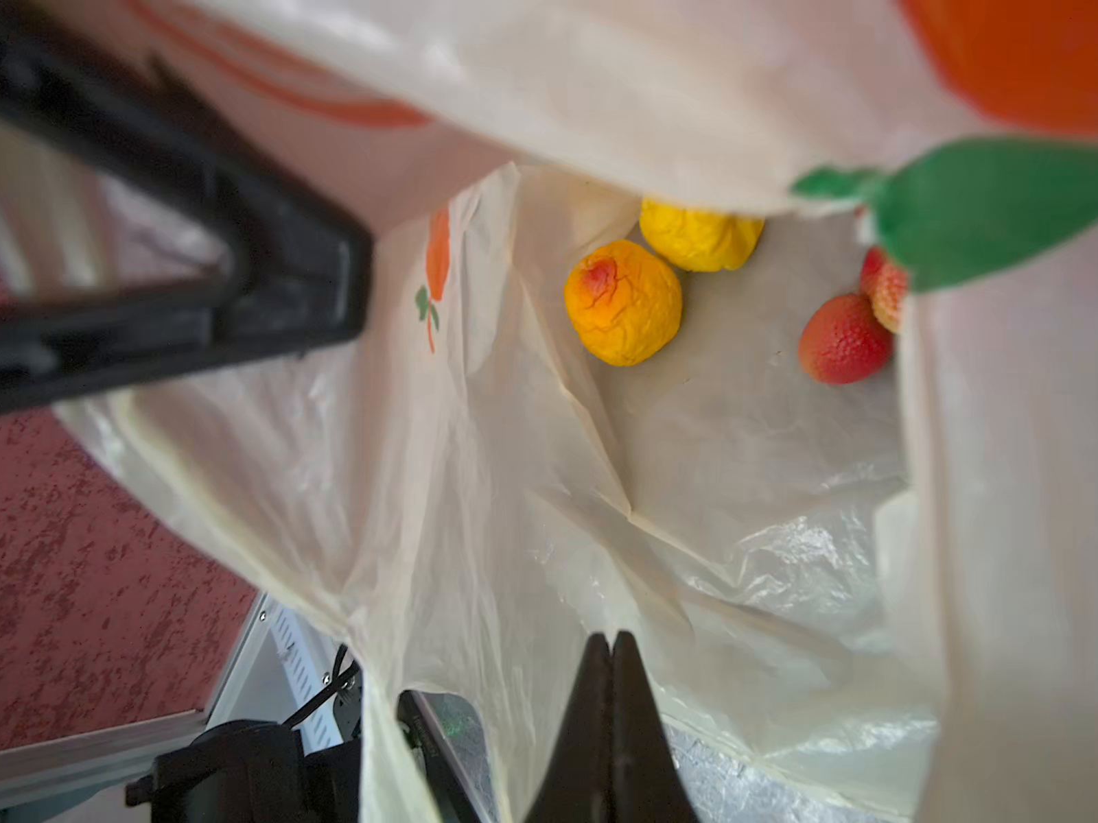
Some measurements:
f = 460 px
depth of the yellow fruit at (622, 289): 8.8 inches
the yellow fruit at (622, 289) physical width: 2.2 inches
